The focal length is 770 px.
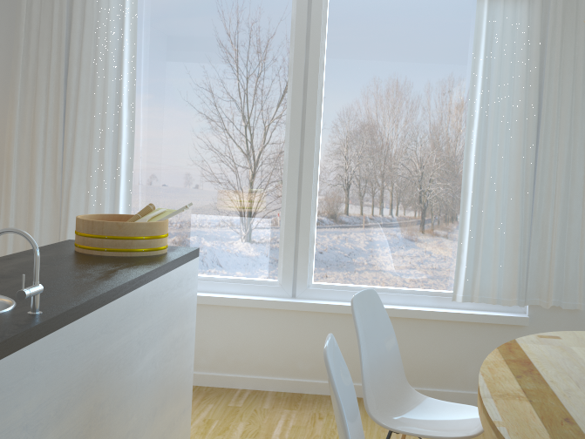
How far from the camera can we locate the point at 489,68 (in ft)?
14.1

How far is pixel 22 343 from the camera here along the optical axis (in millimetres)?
1837

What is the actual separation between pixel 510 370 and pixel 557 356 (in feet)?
1.03

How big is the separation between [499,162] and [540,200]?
320 mm

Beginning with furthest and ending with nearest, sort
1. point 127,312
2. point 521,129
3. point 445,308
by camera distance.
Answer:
1. point 445,308
2. point 521,129
3. point 127,312

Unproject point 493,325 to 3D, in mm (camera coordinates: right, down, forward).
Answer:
(1163, 612, 4414)

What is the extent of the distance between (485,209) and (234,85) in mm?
1635

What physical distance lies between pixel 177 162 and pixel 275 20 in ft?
3.37

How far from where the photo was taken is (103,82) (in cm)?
449

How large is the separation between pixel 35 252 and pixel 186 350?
4.87 feet

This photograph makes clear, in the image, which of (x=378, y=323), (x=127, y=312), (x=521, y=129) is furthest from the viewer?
(x=521, y=129)

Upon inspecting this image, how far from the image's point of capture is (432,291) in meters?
4.52

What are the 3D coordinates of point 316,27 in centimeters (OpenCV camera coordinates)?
(14, -112, 446)

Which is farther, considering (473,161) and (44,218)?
(44,218)

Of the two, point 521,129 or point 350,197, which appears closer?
point 521,129

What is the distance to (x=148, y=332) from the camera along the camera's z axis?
9.29 ft

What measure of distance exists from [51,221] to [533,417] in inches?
130

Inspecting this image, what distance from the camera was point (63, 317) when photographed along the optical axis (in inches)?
81.1

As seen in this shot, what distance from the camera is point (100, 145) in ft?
14.8

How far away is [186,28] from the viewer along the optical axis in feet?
15.0

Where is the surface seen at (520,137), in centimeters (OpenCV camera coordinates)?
(127, -46, 421)

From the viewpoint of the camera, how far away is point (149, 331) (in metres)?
2.84

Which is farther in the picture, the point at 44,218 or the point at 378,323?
the point at 44,218
